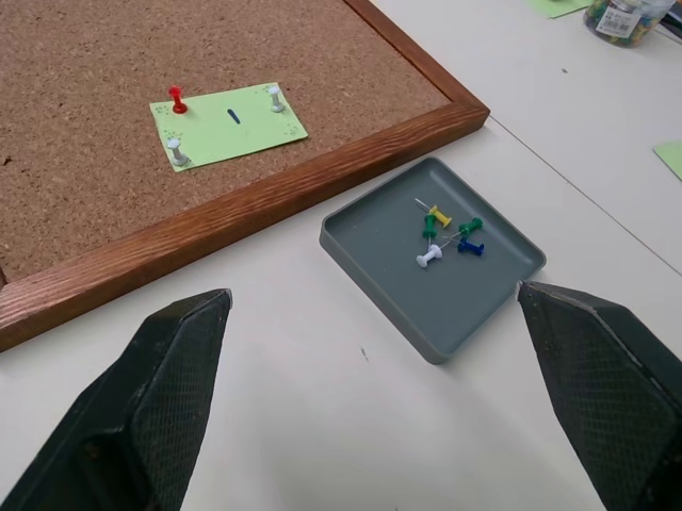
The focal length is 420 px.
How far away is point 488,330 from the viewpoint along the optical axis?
20.9 centimetres

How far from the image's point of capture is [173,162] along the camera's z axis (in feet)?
0.686

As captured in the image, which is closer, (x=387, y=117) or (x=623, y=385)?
(x=623, y=385)

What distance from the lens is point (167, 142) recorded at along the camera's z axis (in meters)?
0.207

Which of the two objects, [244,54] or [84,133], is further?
[244,54]

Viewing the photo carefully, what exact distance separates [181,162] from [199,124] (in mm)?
30

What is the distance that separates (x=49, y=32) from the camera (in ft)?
0.786

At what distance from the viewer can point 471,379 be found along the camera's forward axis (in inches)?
7.65

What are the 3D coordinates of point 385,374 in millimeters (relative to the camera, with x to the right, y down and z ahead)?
(22, 52, 187)

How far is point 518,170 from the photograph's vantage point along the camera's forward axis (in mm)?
274

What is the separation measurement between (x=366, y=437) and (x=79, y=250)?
14.3cm

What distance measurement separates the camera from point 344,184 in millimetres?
231

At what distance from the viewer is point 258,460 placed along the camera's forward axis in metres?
0.158

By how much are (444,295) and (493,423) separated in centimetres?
6.2

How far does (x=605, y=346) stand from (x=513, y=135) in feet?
0.836

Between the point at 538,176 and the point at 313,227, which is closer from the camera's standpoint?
the point at 313,227

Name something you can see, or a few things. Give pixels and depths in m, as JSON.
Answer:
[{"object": "green note", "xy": [227, 125], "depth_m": 0.229}, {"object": "red pin", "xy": [177, 100], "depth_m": 0.223}, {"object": "tray", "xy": [368, 261], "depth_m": 0.213}]

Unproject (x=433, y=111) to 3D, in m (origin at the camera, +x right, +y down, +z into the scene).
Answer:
(0.062, -0.093, 0.267)
